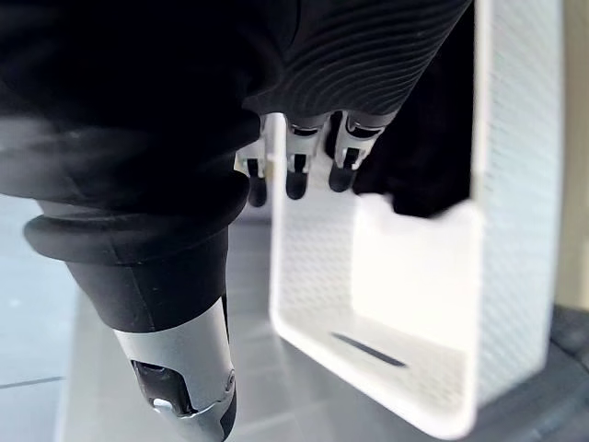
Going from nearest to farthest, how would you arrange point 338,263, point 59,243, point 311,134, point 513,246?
1. point 59,243
2. point 311,134
3. point 513,246
4. point 338,263

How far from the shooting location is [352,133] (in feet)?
0.416

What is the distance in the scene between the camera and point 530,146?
191 mm

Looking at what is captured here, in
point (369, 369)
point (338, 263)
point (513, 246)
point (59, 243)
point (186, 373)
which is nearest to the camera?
point (59, 243)

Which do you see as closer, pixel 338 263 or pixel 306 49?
pixel 306 49

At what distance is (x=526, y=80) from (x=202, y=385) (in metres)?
0.249

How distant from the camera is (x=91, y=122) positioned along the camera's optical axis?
0.135 feet

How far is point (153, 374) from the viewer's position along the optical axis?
7.1cm

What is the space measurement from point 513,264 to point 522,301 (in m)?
0.035

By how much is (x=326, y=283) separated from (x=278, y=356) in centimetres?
12.2

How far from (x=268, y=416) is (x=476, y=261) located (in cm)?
27.0

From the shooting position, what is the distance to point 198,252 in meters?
0.061

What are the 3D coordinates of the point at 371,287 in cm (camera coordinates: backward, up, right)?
(-38.8, -7.8, 11.8)

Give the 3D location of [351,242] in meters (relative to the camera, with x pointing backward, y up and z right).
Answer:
(-0.409, -0.016, 0.095)

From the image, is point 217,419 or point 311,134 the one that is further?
point 311,134

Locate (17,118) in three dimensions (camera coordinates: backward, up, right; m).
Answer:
(-0.040, 0.016, -0.039)

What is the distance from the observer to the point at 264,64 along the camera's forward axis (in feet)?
0.189

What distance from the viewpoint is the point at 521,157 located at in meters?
0.188

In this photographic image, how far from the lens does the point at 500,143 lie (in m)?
0.177

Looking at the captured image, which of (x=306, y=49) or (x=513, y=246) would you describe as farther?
(x=513, y=246)

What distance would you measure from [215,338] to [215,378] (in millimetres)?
14

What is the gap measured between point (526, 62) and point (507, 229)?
0.361 ft

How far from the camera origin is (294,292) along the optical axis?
40.0 centimetres
